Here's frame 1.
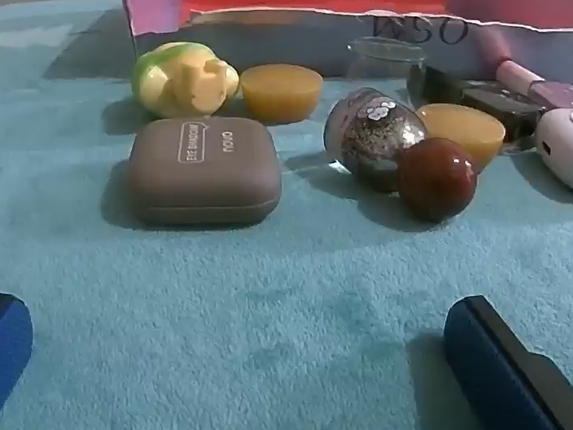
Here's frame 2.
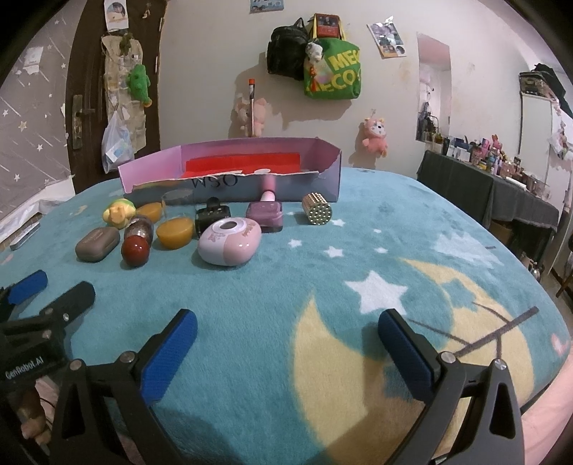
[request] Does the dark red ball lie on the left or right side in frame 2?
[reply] left
